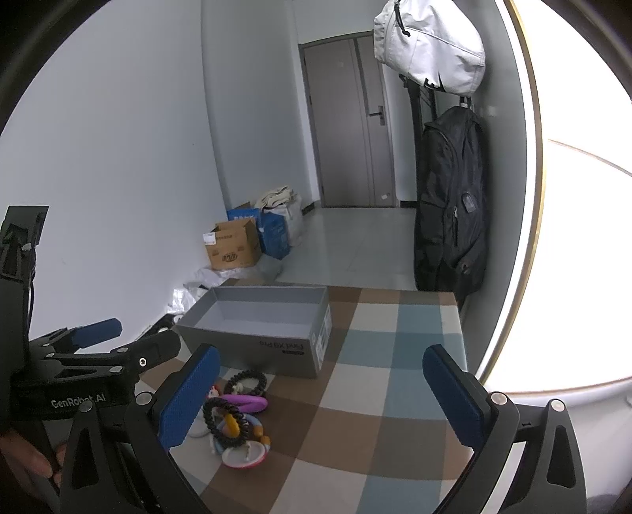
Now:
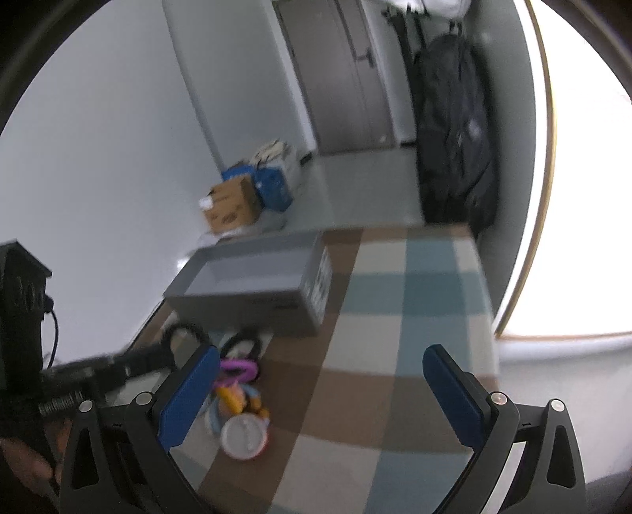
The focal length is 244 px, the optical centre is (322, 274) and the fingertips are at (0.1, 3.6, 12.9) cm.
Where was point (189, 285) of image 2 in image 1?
[199, 319]
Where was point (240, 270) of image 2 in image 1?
[247, 313]
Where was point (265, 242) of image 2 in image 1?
[275, 291]
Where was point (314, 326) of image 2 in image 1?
[315, 371]
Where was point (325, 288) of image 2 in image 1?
[325, 339]
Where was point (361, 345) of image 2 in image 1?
[354, 390]
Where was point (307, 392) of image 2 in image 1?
[304, 425]
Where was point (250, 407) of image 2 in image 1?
[253, 434]
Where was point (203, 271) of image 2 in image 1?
[212, 309]
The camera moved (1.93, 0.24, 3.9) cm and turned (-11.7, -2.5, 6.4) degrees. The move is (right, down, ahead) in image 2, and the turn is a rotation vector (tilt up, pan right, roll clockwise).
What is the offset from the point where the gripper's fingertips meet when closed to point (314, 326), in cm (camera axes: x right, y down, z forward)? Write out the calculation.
In image 1: (315, 371)
Lens distortion: small
With the camera's turn undone = (315, 371) rotated by (11.7, 2.5, -6.4) degrees = (333, 317)
Parallax in x = 333 - 314 = 19 px
Pixels from centre = 333 - 322 = 11 px
Depth = (focal length * move right - pixels from centre * move ahead) / parallax = (244 * 1.93 - 11 * 3.9) / 19 = (470.92 - 42.9) / 19 = 428.02 / 19 = 22.5 cm
Right of the camera = (x - centre x) * depth / focal length = (314 - 322) * 22.5 / 244 = -0.7 cm
Down from the camera = (y - centre y) * depth / focal length = (326 - 274) * 22.5 / 244 = 4.8 cm
From the fingertips = (right, down, depth) - fingertips = (-0.7, 4.8, 22.5) - (0.1, 3.6, 12.9) = (-0.8, 1.2, 9.6) cm
Would the fingertips close on that exact spot? no
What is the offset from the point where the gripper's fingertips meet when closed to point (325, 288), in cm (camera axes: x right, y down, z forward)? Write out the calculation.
In image 1: (325, 339)
Lens distortion: small
With the camera's turn undone = (325, 339) rotated by (11.7, 2.5, -6.4) degrees = (340, 287)
Parallax in x = 340 - 325 = 15 px
Pixels from centre = 340 - 322 = 18 px
Depth = (focal length * move right - pixels from centre * move ahead) / parallax = (244 * 1.93 - 18 * 3.9) / 15 = (470.92 - 70.2) / 15 = 400.72 / 15 = 26.7 cm
Right of the camera = (x - centre x) * depth / focal length = (325 - 322) * 26.7 / 244 = 0.3 cm
Down from the camera = (y - centre y) * depth / focal length = (288 - 274) * 26.7 / 244 = 1.5 cm
From the fingertips = (right, down, depth) - fingertips = (0.3, 1.5, 26.7) - (0.1, 3.6, 12.9) = (0.2, -2.1, 13.8) cm
Would the fingertips close on that exact spot? no
